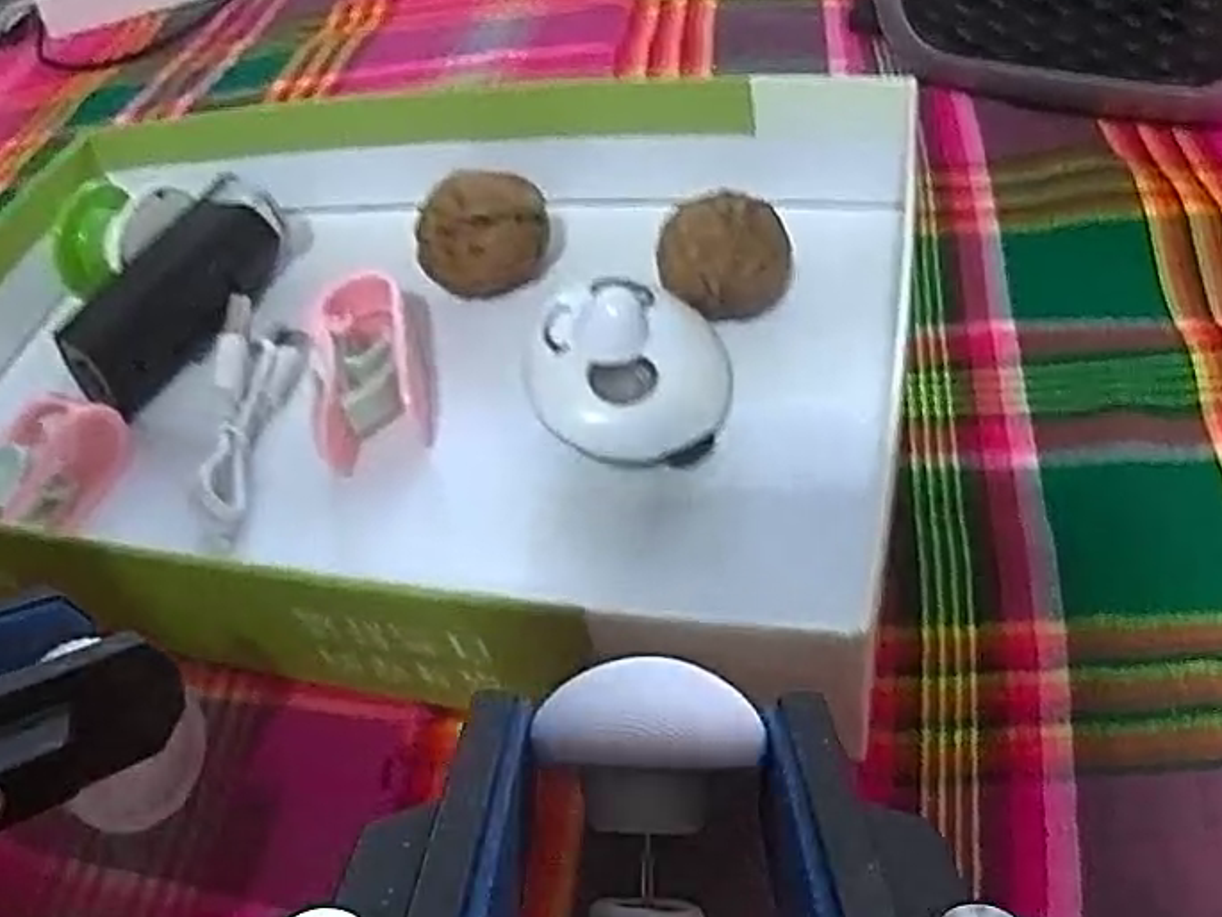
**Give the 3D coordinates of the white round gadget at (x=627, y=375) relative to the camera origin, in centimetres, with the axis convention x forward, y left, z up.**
(20.1, 0.1, 1.4)

